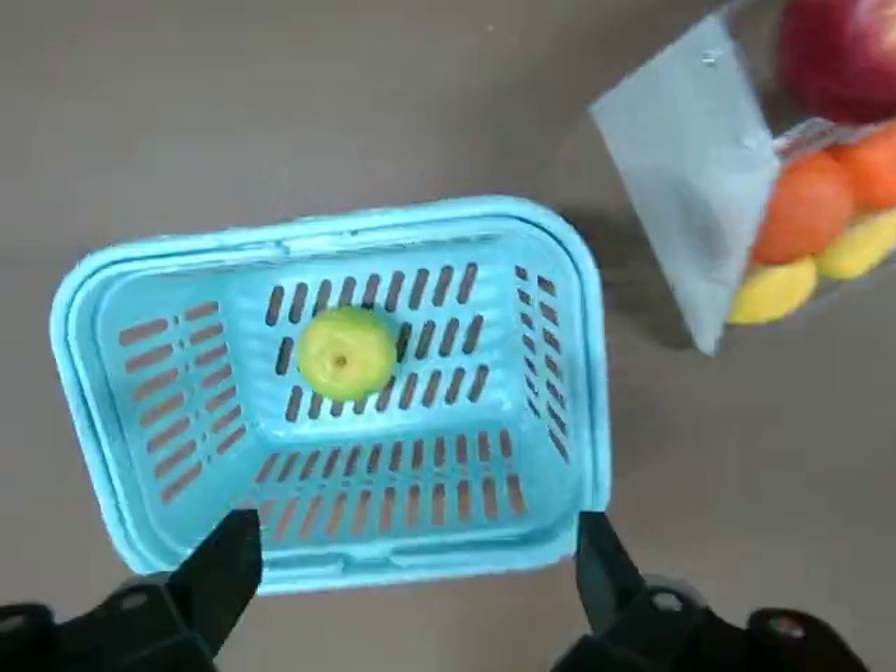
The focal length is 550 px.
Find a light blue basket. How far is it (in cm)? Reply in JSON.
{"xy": [336, 233], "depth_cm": 30.0}
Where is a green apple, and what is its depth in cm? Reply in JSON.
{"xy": [345, 353], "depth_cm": 43.4}
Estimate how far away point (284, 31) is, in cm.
43.8
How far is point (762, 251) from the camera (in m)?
0.33
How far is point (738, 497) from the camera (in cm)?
53.3
